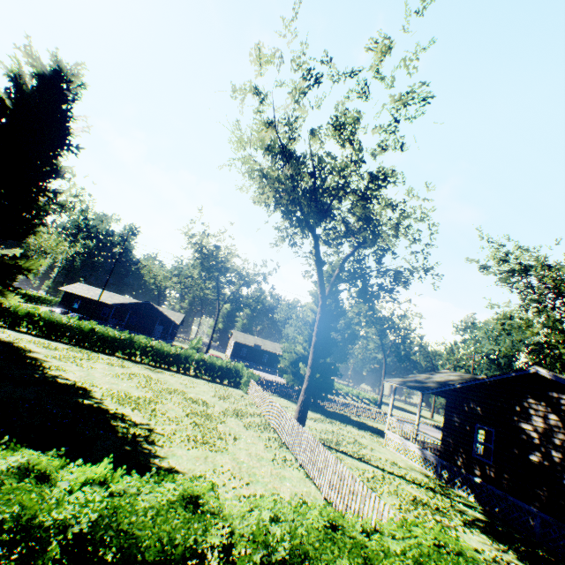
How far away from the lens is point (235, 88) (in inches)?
696

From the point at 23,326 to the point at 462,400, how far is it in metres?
33.5

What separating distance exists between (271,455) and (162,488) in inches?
356

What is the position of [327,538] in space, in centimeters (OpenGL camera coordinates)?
(69, -390, -430)

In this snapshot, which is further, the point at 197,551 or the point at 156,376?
the point at 156,376

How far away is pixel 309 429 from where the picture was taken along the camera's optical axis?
18.8 m

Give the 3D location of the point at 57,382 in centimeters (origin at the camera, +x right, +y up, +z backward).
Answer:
(-1063, -474, -1337)

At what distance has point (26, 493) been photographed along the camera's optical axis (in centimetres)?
341

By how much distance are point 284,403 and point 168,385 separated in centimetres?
1141

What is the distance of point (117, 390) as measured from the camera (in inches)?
580

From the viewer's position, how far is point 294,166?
15531 millimetres

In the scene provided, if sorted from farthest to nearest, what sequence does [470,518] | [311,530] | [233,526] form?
[470,518]
[311,530]
[233,526]

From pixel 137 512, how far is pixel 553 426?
1591 cm

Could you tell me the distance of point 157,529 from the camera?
3381 millimetres

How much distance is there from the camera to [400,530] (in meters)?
5.09

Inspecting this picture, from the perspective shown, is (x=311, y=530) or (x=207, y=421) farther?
(x=207, y=421)

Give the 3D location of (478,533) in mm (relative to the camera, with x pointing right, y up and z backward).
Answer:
(7067, -9036, -10164)

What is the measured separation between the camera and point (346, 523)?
4.86 m

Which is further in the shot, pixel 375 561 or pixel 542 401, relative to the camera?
pixel 542 401

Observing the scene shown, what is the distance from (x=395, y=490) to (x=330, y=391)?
17658 millimetres

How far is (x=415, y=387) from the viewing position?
19203 millimetres

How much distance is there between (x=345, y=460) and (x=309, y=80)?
66.4 ft

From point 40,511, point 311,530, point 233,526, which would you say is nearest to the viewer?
point 40,511
